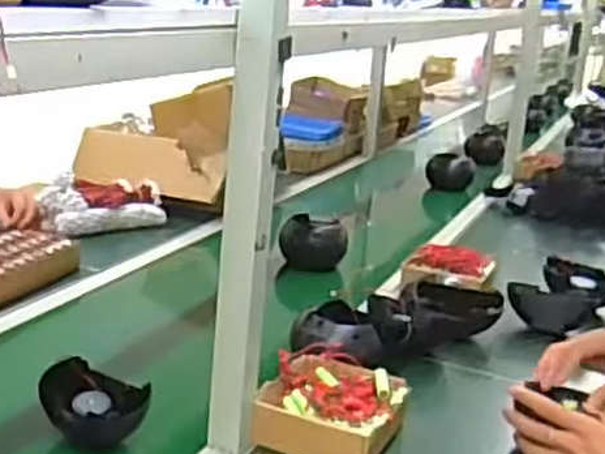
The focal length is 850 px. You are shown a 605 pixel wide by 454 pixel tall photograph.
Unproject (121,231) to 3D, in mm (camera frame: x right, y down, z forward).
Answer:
(-391, 10, 1783)

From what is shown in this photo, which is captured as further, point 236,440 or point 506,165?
point 506,165

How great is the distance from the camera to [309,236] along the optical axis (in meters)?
1.648

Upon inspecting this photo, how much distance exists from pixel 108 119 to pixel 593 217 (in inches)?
48.01

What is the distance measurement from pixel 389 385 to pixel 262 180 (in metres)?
0.319

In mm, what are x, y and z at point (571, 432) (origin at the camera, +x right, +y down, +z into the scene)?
(274, 216, 976)

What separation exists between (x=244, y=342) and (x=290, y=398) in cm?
14.0

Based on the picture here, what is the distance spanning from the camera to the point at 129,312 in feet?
7.007

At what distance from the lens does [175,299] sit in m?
2.130

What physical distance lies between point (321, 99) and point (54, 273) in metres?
1.625

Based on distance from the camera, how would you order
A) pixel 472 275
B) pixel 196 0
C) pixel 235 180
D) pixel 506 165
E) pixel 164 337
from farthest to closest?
pixel 506 165, pixel 472 275, pixel 164 337, pixel 235 180, pixel 196 0

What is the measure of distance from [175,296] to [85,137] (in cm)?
46.1

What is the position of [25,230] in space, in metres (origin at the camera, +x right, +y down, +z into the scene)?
(-0.526, 0.007, 1.541)

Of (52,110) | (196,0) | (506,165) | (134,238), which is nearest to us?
(196,0)

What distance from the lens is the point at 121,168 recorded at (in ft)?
6.561

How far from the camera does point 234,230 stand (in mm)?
907

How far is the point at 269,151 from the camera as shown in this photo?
0.885 metres

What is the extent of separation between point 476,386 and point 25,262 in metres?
0.732

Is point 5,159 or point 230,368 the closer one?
point 230,368

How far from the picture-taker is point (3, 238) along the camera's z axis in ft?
4.794

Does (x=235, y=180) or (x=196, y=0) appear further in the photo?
(x=235, y=180)

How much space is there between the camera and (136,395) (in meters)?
0.958

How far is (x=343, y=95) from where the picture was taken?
2.877 m
